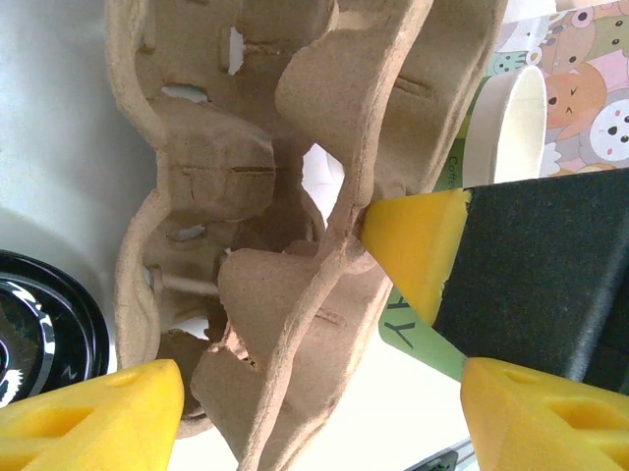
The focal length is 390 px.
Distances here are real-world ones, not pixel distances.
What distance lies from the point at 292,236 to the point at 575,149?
278mm

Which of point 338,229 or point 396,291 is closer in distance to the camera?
point 338,229

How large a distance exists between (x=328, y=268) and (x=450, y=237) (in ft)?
0.107

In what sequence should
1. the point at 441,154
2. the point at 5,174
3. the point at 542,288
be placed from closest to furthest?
the point at 542,288
the point at 5,174
the point at 441,154

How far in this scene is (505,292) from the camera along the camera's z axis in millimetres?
87

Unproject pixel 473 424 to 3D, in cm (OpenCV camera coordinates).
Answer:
(3.7, 4.4, 8.9)

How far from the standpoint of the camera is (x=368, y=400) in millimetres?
355

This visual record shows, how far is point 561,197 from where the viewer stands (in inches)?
3.17

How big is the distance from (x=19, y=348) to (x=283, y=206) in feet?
0.377

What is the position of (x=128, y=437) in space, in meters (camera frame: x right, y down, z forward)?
(-0.034, 0.037, 0.070)

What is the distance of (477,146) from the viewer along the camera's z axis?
17.6 cm

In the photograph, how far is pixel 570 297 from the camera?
80 millimetres

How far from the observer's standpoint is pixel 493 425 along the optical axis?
7.9 cm

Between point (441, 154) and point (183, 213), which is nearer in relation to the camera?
point (183, 213)

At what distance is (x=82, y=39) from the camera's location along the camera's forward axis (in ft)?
0.454

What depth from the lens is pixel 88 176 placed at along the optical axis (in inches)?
5.83

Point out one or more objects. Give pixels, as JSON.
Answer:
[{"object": "carrier", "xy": [247, 226]}]

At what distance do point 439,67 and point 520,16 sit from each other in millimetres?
439
